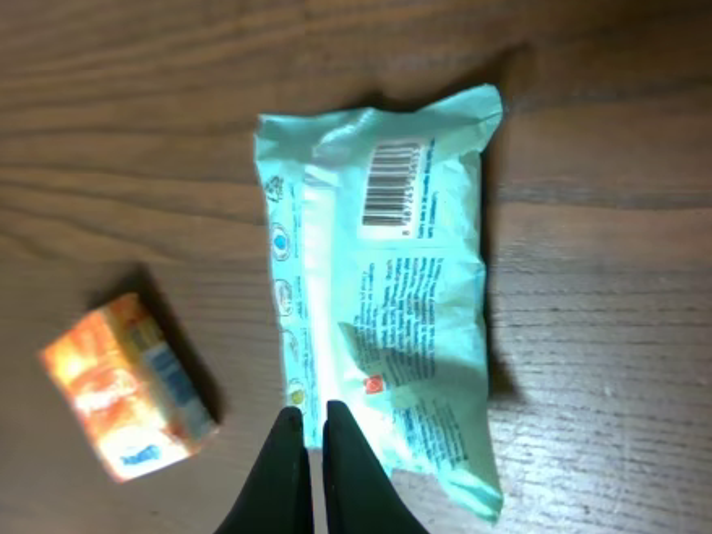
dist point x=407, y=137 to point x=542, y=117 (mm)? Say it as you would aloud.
thirty-eight millimetres
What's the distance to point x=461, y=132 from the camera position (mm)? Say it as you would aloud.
one hundred fifty-five millimetres
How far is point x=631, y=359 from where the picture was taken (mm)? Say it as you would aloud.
one hundred sixty-five millimetres
